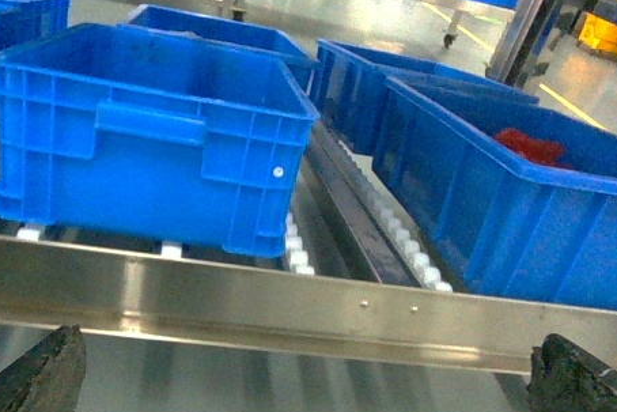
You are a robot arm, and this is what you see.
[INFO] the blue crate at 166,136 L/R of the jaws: left
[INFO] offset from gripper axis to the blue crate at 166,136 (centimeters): 9.9 left, then 11.6 down
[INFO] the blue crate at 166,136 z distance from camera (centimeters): 51.6
